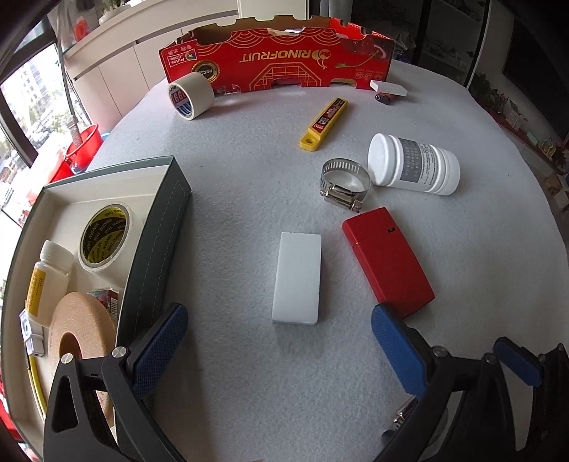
the spot at pixel [220, 181] distance from lens (m) = 0.156
the spot at pixel [370, 193] depth value (m) = 0.147
the spot at pixel [257, 103] z distance from camera (m) = 0.211
the spot at pixel [372, 295] observed depth (m) = 0.115
